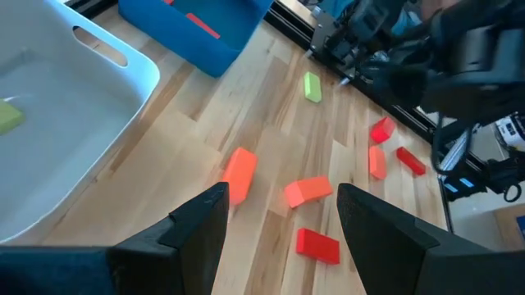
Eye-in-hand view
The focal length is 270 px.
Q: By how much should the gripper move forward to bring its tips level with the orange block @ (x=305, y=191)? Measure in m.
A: About 0.220 meters.
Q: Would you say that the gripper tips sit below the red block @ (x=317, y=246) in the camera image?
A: No.
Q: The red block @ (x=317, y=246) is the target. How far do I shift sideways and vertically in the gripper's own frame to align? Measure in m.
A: 0.058 meters to the right and 0.179 meters down.
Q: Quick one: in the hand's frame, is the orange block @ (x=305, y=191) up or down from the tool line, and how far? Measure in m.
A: 0.118 meters down.
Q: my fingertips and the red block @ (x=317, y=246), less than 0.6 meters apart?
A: Yes.
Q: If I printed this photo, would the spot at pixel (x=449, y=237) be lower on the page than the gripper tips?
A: Yes.
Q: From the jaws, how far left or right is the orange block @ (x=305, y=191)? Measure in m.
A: 0.044 meters to the right.
